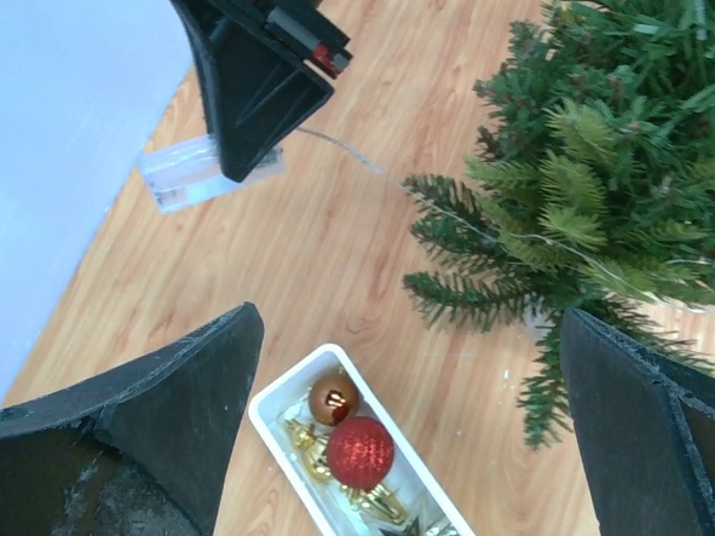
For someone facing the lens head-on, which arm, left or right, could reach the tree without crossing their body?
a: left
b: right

a

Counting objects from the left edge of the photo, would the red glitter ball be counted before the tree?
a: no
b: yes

b

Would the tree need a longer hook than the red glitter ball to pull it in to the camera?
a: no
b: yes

a

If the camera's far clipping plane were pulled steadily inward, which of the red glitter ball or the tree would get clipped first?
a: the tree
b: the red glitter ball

b

